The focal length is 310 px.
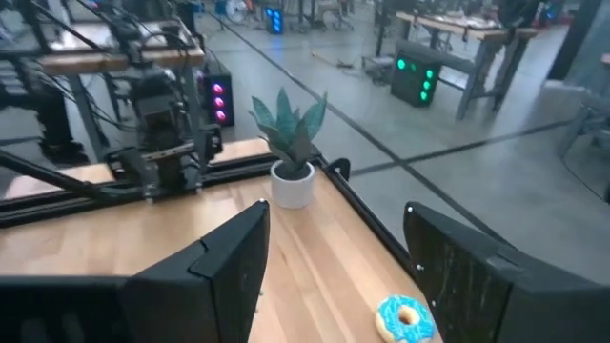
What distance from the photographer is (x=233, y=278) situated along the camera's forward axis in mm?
70

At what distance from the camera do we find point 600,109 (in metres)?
2.332

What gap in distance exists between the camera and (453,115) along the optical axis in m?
3.376

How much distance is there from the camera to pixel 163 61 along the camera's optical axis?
1696mm

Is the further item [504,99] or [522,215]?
[504,99]

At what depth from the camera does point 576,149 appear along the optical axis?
281.0 centimetres

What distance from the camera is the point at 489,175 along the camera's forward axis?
2415 millimetres

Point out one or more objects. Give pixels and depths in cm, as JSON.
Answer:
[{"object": "blue-iced donut", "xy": [405, 319], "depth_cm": 46.0}]

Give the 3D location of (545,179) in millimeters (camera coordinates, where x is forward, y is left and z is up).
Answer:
(2395, -1890, -72)

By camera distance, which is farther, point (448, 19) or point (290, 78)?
point (290, 78)

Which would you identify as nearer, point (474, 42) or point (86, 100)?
point (86, 100)

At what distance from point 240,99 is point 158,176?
2899 millimetres

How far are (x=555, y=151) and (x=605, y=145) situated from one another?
12.87 inches

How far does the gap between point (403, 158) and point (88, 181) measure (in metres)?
2.303

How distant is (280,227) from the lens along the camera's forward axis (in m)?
0.641

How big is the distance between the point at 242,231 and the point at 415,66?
12.588 ft

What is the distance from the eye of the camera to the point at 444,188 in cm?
224.2

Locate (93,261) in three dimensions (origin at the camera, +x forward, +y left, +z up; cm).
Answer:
(54.2, 37.7, -16.2)
